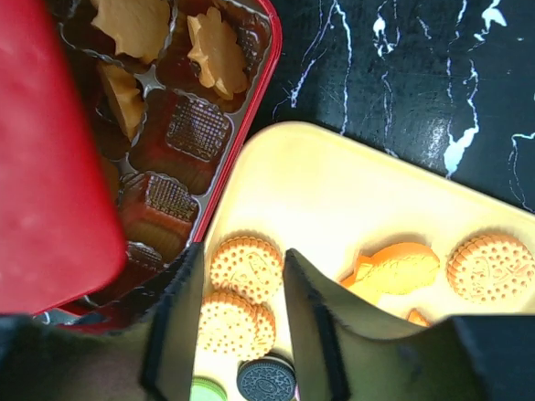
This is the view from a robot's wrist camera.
### If a robot told to pick up whichever of the orange cookie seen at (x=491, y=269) or the red lid is on the right grabbed the wrong one, which did it grab?
the red lid

### In the camera image, which way does the gripper travel when it goes straight from the red lid over to the orange cookie: right or left?
right

### If the orange cookie were put where the red lid is and the red lid where the orange cookie is, would the red lid be moving away from the camera?
yes

### If the camera's near clipping plane were pushed steadily outward, which of the orange cookie or the red lid would get clipped first?
the red lid

